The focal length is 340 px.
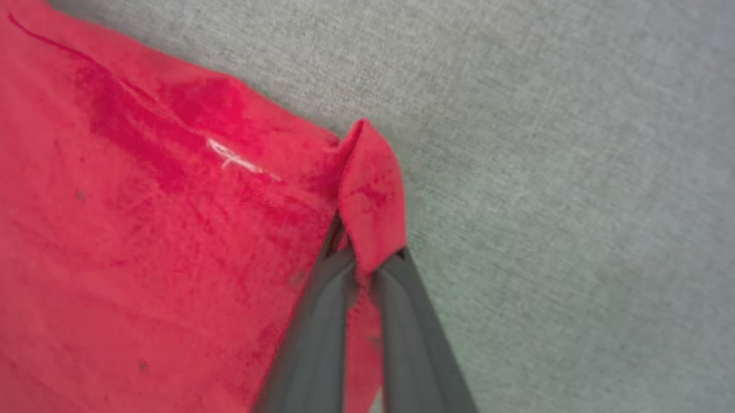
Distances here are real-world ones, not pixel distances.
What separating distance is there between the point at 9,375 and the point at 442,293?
155 mm

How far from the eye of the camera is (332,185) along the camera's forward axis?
0.331 ft

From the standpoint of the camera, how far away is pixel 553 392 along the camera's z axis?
12.2cm

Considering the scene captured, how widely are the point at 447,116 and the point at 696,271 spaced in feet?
0.344

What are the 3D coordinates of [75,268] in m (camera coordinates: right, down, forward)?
(-0.096, 0.021, 0.106)

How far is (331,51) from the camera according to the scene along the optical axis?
0.328ft

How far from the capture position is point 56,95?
9.8 cm

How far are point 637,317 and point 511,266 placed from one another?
5.1cm

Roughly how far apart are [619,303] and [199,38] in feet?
0.537

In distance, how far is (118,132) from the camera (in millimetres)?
100

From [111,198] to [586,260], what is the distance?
0.157 m

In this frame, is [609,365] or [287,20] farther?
[609,365]

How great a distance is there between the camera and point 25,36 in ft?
0.313

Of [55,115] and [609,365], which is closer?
[55,115]

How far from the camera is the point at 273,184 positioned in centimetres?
10.4

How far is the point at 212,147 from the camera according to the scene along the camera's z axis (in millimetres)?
102

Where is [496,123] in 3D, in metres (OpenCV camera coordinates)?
(0.041, -0.026, 0.106)

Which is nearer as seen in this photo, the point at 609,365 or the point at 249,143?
the point at 249,143

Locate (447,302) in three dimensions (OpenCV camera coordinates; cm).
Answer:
(2.7, 3.2, 11.4)

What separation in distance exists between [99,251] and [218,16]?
0.276 ft

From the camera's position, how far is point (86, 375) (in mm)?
112
